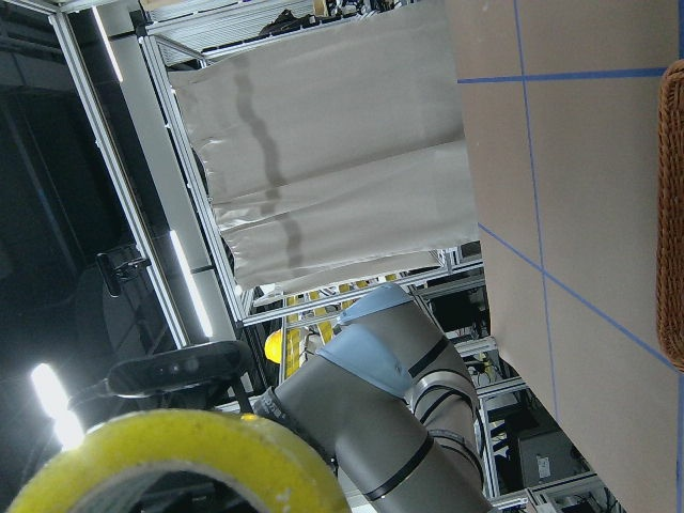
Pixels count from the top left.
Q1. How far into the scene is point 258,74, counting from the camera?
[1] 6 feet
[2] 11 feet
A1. [1]

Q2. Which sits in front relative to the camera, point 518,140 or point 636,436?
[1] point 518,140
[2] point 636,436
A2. [2]

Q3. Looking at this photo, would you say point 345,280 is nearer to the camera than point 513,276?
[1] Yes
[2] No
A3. [2]

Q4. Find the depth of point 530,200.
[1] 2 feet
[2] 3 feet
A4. [2]

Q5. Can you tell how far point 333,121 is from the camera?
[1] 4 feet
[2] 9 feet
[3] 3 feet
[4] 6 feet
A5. [4]

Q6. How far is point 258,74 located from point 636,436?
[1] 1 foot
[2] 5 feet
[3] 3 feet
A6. [2]

